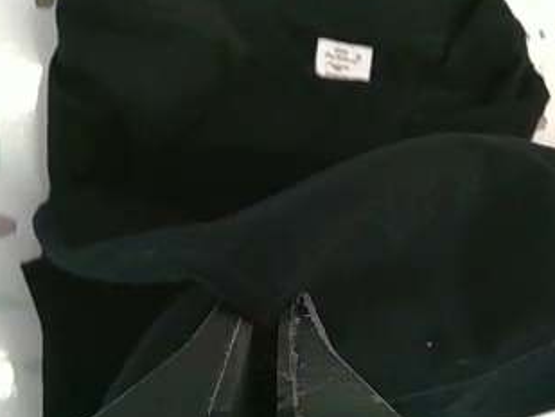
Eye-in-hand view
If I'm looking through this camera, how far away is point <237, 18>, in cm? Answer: 29.0
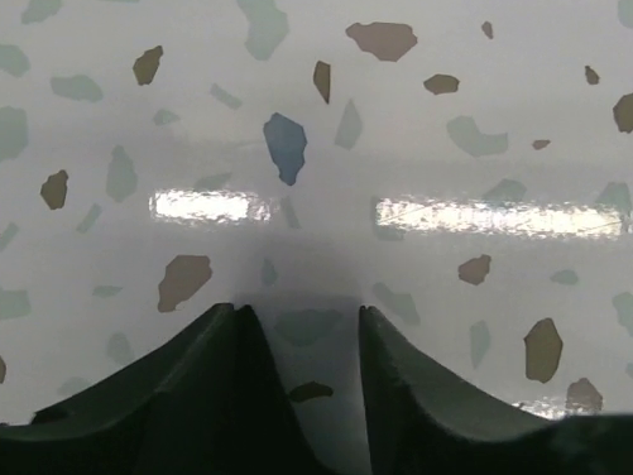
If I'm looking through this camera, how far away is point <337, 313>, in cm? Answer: 15.5
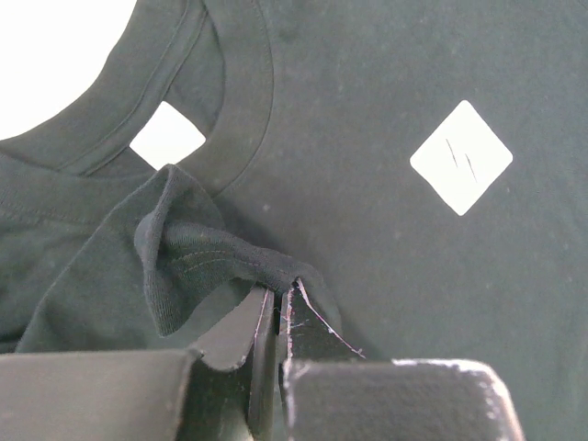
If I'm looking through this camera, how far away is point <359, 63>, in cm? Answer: 19.9
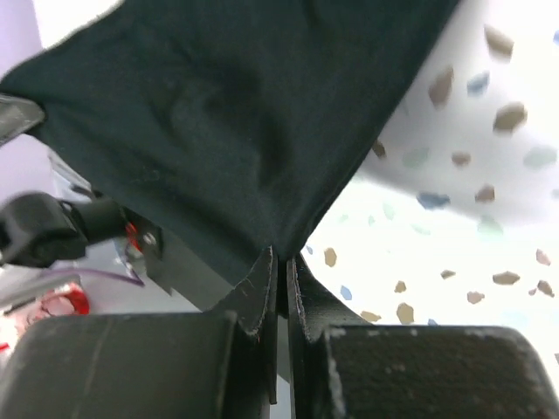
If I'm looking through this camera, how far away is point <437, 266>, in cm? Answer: 22.3
